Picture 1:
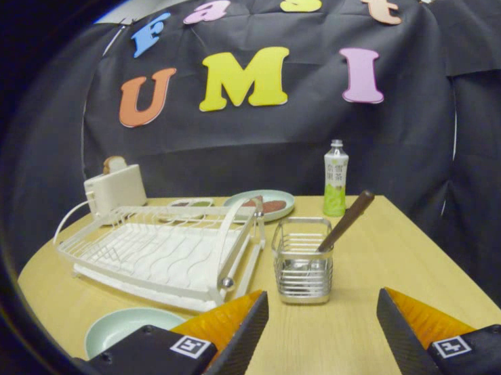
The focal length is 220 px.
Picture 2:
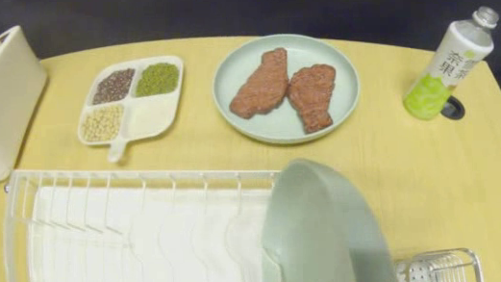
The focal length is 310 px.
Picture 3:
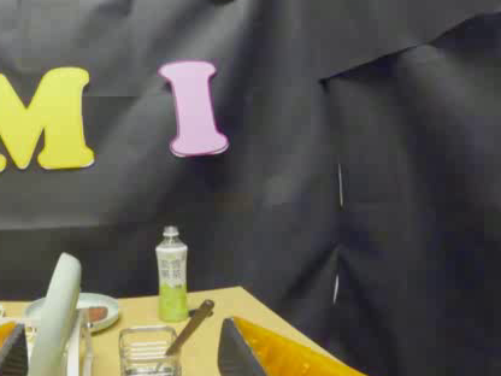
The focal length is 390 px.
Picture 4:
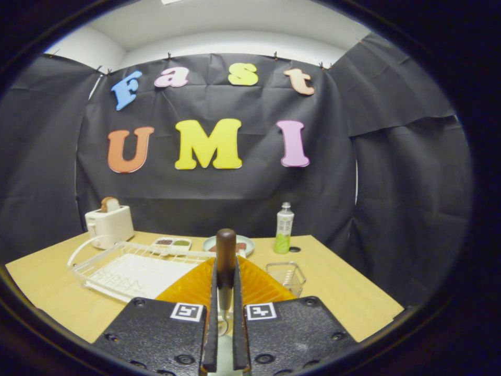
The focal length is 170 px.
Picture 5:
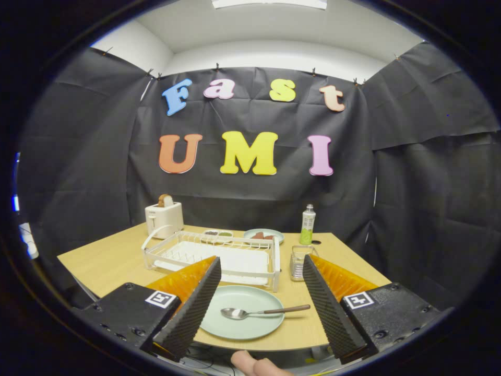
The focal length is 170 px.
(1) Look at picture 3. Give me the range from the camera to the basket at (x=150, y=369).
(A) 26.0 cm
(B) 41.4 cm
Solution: B
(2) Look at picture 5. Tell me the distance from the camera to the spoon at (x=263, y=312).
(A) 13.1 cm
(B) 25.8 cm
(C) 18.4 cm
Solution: B
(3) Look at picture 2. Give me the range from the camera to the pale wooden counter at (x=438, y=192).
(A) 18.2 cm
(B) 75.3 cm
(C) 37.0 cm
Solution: C
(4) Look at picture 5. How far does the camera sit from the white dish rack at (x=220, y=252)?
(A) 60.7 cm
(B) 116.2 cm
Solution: A
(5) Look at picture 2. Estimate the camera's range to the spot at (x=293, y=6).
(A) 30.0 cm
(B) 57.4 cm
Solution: B
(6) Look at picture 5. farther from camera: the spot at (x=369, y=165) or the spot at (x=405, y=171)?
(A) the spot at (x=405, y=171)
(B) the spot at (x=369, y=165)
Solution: B
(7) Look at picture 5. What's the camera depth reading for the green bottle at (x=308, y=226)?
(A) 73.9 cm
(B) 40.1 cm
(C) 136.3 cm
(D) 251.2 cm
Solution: A
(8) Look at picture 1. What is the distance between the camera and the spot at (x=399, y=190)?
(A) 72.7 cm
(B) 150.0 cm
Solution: A
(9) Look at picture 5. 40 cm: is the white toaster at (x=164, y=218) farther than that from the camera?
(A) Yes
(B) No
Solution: A
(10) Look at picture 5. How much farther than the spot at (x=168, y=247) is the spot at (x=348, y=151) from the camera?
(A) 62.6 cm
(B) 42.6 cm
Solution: B
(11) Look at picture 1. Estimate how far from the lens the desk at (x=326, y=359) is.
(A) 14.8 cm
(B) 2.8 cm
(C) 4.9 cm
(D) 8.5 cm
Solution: A
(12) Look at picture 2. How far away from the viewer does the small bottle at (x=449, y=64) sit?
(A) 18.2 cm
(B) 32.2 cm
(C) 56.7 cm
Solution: B
